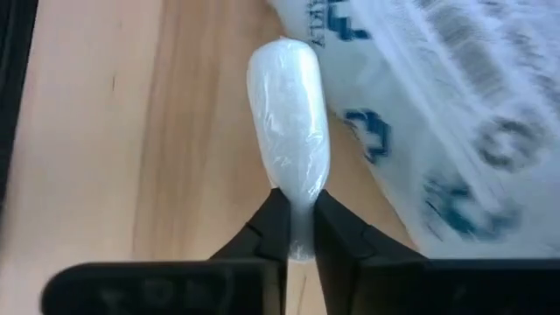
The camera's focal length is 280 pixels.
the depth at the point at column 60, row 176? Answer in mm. In camera coordinates, the point at column 60, row 176 has a depth of 136 millimeters.
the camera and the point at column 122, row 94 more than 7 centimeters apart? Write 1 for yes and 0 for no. 1
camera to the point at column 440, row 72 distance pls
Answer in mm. The z-distance from the camera to the point at column 440, row 72 is 85 millimeters.
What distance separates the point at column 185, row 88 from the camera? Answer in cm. The camera sees the point at column 185, row 88 at a depth of 14 centimeters.
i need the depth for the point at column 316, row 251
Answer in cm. The depth of the point at column 316, row 251 is 10 centimeters.
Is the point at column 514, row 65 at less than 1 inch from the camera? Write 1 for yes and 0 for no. 0
